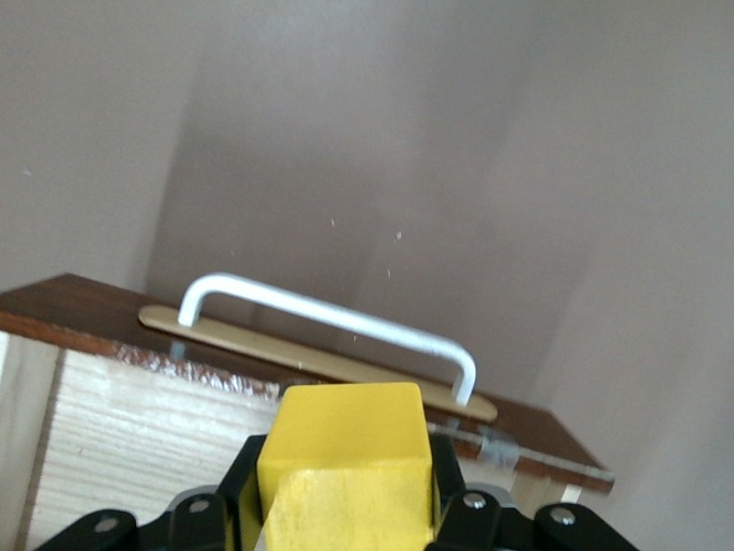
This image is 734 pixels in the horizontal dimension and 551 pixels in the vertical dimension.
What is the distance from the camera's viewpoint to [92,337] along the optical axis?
0.706 ft

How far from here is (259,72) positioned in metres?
0.363

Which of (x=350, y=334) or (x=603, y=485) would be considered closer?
(x=603, y=485)

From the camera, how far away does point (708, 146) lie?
392mm

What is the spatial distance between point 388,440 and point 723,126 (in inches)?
16.49

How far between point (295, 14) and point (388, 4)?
6.9 centimetres

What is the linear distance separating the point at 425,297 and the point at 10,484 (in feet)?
1.005

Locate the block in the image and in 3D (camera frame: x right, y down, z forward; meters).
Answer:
(343,481), at (-0.007, 0.058, 0.133)

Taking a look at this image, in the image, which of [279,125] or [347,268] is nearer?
[279,125]

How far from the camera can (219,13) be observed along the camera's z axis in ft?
1.154

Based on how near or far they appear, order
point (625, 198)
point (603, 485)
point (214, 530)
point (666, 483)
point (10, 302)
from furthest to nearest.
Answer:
point (666, 483)
point (625, 198)
point (603, 485)
point (10, 302)
point (214, 530)

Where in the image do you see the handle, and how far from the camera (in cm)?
[329,320], 26.1 cm

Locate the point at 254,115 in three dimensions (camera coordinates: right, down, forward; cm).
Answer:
(-8.6, -12.2, 37.0)

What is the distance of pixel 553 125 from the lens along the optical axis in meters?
0.382

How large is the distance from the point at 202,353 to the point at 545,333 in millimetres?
308

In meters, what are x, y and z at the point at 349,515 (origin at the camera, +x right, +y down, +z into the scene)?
(-0.005, 0.068, 0.135)

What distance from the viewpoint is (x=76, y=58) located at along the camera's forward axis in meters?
0.354

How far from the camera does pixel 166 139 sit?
0.370 m

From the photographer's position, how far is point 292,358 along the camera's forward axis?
257 millimetres
